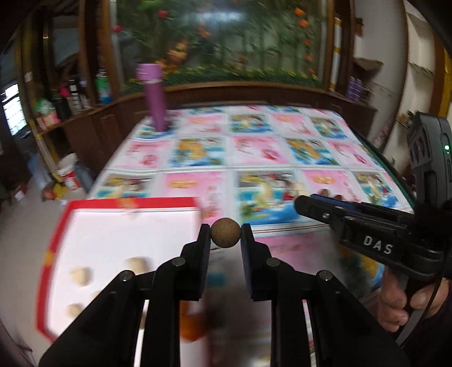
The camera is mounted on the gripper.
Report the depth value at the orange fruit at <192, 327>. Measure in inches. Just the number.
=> 5.0
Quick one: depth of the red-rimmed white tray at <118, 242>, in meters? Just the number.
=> 0.221
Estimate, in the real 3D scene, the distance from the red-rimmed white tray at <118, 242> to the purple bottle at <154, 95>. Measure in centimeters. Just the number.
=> 40.5
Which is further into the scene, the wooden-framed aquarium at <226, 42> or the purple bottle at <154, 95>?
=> wooden-framed aquarium
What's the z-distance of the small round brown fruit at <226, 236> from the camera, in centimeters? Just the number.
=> 10.7
